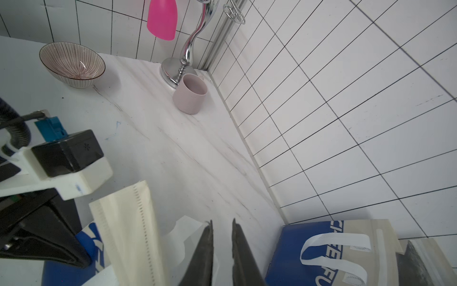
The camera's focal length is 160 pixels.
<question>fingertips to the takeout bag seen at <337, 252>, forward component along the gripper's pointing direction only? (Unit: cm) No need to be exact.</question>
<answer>14 centimeters</answer>
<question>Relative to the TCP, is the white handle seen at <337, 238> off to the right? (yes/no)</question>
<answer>yes</answer>
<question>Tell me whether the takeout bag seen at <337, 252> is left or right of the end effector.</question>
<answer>right</answer>
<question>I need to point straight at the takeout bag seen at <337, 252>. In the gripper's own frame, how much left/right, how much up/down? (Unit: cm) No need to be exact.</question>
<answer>right 24 centimeters, down 25 centimeters</answer>
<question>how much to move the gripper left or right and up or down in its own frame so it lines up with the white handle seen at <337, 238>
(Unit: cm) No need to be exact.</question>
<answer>right 25 centimeters, down 25 centimeters</answer>
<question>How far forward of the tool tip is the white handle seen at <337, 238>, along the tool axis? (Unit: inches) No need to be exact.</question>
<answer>7 inches</answer>
